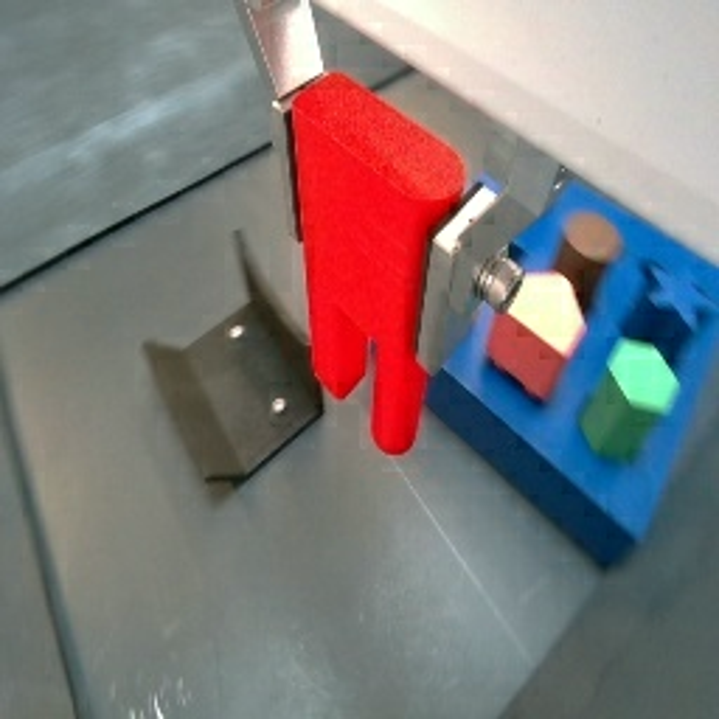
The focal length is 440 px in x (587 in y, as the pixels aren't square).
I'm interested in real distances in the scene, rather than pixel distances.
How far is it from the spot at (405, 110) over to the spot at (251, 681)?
Roughly 527 mm
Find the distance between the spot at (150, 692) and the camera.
Roughly 287 mm
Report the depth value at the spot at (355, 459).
Roughly 360 mm
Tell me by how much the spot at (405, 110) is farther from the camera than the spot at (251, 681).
Roughly 298 mm
